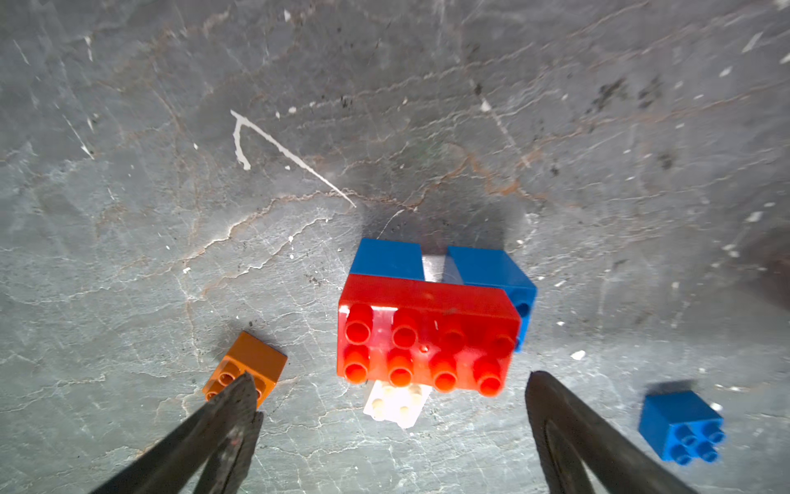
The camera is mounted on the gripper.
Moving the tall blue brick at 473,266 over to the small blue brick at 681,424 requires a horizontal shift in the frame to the right.
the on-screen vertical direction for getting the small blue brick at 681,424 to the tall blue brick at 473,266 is up
